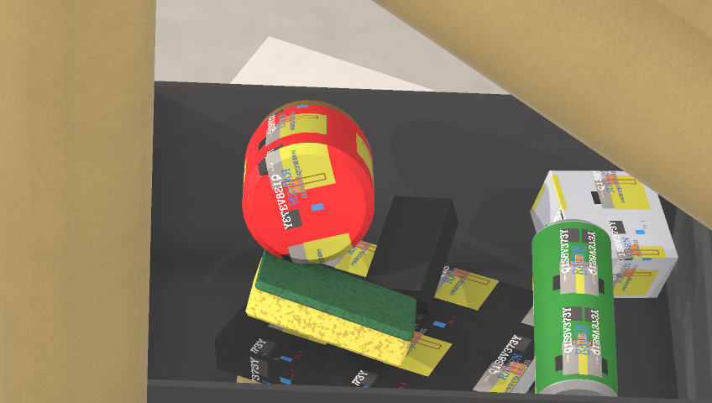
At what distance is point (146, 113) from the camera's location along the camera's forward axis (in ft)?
4.117

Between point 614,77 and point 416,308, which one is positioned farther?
point 416,308

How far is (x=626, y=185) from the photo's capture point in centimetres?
184.6

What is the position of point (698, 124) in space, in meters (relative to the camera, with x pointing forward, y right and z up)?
(1.070, 0.139, 0.031)

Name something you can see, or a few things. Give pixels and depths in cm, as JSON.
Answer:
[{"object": "can", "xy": [573, 310], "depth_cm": 170.8}, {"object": "sponge", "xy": [333, 308], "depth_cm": 172.8}]

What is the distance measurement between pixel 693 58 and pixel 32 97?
0.322 meters

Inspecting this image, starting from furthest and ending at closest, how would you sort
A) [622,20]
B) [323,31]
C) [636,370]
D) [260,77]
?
[323,31] → [260,77] → [636,370] → [622,20]

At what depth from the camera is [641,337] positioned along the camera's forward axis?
1.933 m

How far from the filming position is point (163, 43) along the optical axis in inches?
134.38

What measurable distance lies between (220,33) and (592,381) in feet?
5.963

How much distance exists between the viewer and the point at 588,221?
1815 mm

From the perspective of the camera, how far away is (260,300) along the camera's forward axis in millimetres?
1729

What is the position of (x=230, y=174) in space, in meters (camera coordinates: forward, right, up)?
(1.921, -0.091, 0.020)

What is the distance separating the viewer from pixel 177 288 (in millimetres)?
1954

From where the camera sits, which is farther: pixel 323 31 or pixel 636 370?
pixel 323 31

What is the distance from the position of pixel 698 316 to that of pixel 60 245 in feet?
2.138

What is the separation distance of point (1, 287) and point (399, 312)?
48.6 cm

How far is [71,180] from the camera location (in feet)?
4.097
